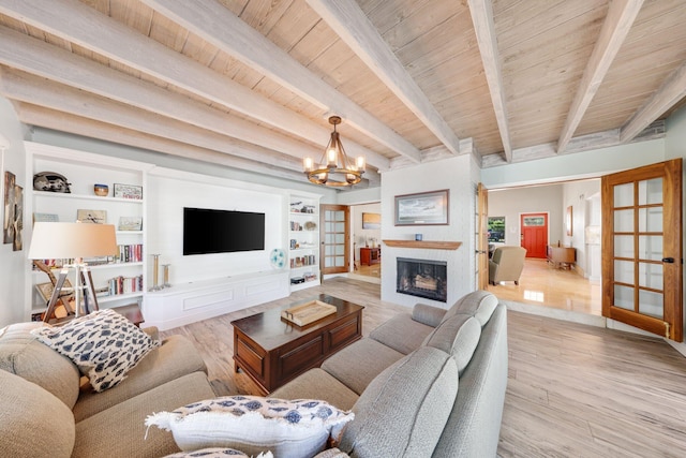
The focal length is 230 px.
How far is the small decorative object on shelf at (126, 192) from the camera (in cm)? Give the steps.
Edge pixels: (113, 190), (143, 193)
Actual size ≈ 38.6 cm
Size in the image = sqrt((143 - 113)^2 + (193 - 190)^2) = 30 px
Depth = focal length * actual size / size in the image = 230 * 38.6 / 30 = 295.9 cm
